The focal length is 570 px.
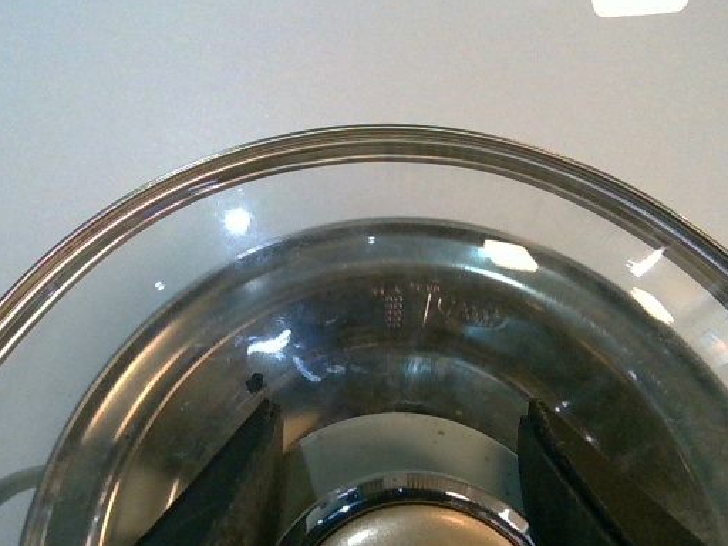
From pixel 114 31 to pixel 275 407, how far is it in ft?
1.51

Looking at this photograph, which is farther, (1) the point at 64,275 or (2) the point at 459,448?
(1) the point at 64,275

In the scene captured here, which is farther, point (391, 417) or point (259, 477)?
point (391, 417)

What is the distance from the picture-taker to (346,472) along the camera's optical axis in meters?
0.09

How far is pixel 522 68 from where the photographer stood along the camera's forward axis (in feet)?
1.39

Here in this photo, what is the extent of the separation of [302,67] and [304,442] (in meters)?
0.38

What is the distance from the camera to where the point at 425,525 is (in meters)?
0.08

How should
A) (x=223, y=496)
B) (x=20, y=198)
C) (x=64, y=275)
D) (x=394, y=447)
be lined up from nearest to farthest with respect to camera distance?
(x=223, y=496), (x=394, y=447), (x=64, y=275), (x=20, y=198)

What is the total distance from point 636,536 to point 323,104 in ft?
1.26

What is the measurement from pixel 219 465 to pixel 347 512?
0.02 m

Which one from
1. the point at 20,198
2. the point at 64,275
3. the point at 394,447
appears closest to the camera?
the point at 394,447

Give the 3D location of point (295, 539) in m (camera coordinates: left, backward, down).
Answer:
(0.010, -0.077, 0.037)

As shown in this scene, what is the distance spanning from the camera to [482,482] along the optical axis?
8.7 centimetres

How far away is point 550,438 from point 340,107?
36.1 cm

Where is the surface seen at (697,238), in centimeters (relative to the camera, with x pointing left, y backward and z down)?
(-9.9, -17.0, -1.0)

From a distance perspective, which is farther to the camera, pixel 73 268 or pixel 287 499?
pixel 73 268

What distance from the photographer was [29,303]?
6.13 inches

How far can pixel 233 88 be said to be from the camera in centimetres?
42.3

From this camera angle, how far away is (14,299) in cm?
15.5

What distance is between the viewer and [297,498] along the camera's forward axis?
0.09 m

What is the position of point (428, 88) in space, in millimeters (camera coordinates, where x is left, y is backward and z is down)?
(-46, -417, -133)

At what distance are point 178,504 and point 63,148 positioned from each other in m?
0.41

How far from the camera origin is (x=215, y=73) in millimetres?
430
